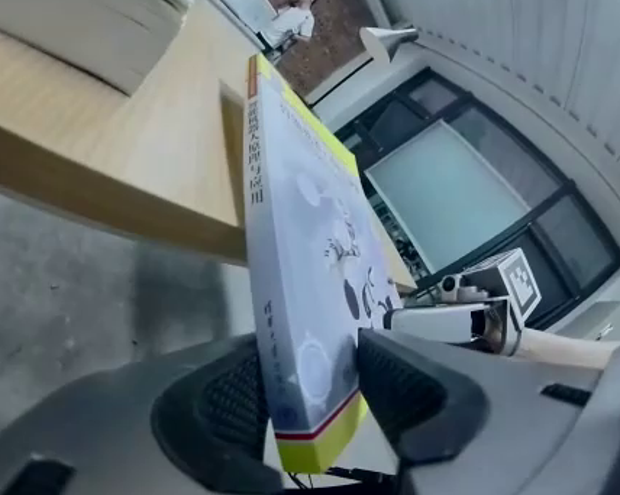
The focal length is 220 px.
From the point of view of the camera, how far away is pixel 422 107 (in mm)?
2467

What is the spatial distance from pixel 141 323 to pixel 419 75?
4.20 meters

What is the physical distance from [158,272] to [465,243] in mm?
2535

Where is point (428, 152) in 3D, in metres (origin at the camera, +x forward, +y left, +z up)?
(2.376, -1.489, 1.175)

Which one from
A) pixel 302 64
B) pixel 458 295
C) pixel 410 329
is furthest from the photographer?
pixel 302 64

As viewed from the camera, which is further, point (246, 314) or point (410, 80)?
point (410, 80)

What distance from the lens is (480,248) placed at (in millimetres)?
1782

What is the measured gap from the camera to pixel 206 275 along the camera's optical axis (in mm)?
970

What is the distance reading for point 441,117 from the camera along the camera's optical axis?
2.29m

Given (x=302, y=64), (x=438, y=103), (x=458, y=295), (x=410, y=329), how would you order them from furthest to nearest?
(x=302, y=64) → (x=438, y=103) → (x=458, y=295) → (x=410, y=329)

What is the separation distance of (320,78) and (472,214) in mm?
3477

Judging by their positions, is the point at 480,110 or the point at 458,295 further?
the point at 480,110

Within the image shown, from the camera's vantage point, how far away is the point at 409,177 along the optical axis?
247.1cm

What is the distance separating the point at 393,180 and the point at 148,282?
269.6 centimetres

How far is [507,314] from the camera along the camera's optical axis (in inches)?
6.30

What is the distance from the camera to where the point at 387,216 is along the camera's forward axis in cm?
260.1

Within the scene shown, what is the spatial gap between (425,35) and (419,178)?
2.47 meters

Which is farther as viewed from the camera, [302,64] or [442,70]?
[302,64]

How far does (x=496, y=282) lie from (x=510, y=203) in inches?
99.26

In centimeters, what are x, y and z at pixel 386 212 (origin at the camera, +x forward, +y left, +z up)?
(262.3, -95.5, 43.7)

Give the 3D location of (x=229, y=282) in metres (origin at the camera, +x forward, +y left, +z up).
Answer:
(1.065, 0.400, -0.181)

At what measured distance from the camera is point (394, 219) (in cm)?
254.1

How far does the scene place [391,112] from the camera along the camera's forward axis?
281.3 centimetres
